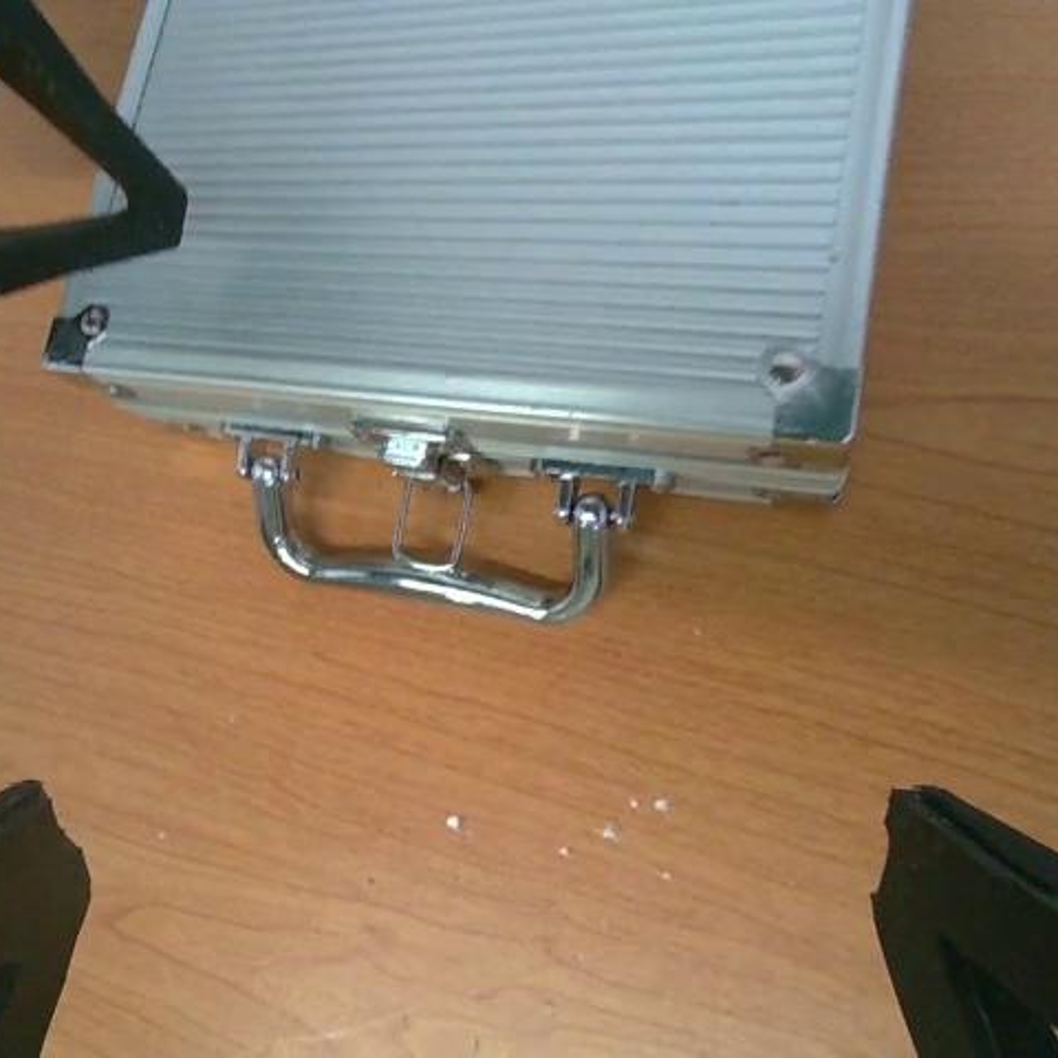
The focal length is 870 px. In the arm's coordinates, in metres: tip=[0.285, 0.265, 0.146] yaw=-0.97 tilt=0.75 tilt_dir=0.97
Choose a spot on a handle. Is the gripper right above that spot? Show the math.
Handle: pixel (397, 574)
Where the gripper would land: (648, 782)
Gap right in the image ~ -0.065 m
Gap up in the image ~ 0.055 m
Image right, in the arm's axes = (cos(yaw), sin(yaw)) = (cos(-0.97), sin(-0.97)) = (0.565, -0.825)
Image up, in the arm's axes = (-sin(yaw), cos(yaw)) = (0.825, 0.565)
Move = gap right * image right + gap up * image up = -0.065 * (0.565, -0.825) + 0.055 * (0.825, 0.565) = (0.009, 0.085) m
New position = tip + move = (0.285, 0.265) + (0.009, 0.085) = (0.294, 0.350) m
Length of the move = sqrt(0.009**2 + 0.085**2) = 0.085 m
Lined up (within 0.02 m)? 0.085 >= 0.02, so no
